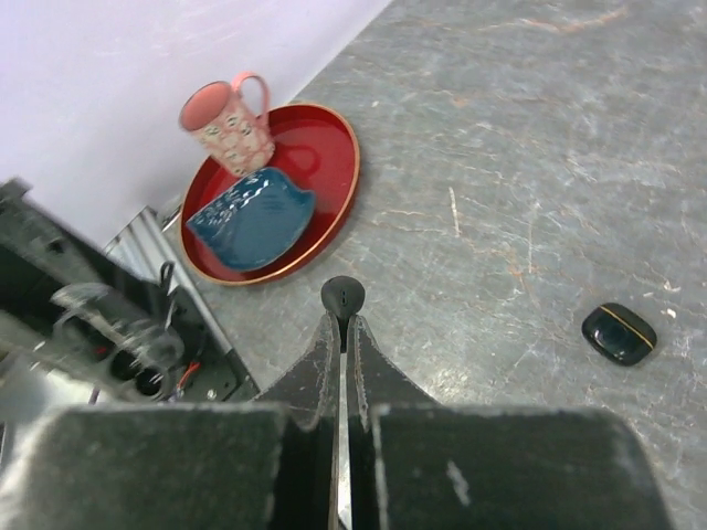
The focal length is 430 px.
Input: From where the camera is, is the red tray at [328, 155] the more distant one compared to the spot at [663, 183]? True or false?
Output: True.
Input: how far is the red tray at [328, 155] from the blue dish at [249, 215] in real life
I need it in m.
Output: About 0.144 m apart.
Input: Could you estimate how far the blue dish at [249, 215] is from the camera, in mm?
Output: 622 mm from the camera.
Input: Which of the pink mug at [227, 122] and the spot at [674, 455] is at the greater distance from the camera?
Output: The more distant is the pink mug at [227, 122].
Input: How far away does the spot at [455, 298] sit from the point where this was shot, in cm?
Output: It's roughly 46.0 cm from the lens.
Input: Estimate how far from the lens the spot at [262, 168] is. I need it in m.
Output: About 0.662 m.
